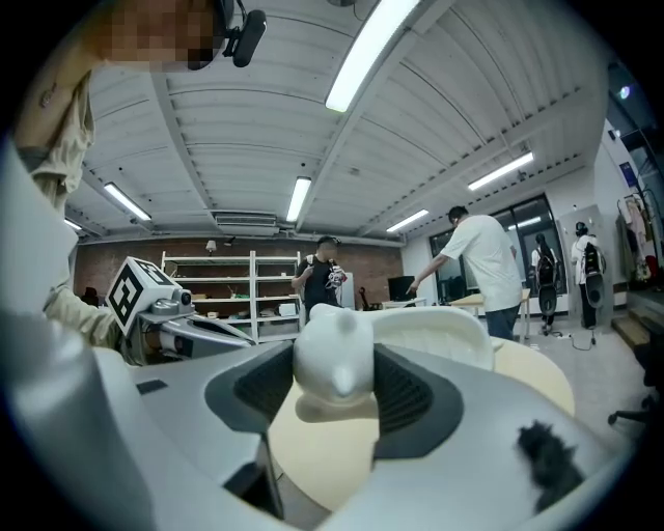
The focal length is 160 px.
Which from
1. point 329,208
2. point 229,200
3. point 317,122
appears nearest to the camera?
point 317,122

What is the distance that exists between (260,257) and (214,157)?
2.112 m

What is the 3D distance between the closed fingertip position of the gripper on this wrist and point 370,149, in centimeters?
255.3

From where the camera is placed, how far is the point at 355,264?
194.65 inches

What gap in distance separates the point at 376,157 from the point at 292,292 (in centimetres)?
343.6

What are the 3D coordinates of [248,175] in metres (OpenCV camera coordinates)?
(-1.416, -1.515, 2.171)

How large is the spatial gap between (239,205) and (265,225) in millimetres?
722

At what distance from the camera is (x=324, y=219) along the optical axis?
161.12 inches

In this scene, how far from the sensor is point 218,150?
1543 millimetres

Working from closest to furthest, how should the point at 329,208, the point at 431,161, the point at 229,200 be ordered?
the point at 431,161
the point at 229,200
the point at 329,208

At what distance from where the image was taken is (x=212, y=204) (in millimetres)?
2676

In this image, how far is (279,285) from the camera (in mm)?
3816

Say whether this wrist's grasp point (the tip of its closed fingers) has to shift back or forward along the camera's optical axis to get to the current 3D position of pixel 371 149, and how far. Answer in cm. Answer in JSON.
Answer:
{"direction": "forward", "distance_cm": 179.4}

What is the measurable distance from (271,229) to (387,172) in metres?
2.797

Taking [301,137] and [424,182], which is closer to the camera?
[301,137]

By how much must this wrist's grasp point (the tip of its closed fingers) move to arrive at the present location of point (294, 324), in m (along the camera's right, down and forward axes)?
(-1.019, 1.387, 3.680)

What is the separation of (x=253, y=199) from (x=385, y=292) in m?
4.792

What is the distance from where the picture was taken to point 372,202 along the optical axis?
339.0 centimetres

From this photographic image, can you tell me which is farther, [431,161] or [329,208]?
[329,208]

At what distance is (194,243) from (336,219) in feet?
12.688

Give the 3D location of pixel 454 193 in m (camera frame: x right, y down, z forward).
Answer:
(2.813, -1.737, 2.922)

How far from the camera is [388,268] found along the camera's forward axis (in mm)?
5506

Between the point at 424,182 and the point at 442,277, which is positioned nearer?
the point at 424,182

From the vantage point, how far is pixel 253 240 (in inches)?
150.95

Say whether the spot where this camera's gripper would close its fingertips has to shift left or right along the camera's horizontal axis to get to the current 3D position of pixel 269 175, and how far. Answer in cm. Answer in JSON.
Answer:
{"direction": "left", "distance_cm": 107.0}

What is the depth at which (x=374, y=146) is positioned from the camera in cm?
184.0

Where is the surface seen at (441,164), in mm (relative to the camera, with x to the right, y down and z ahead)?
(1819, -1759, 2067)
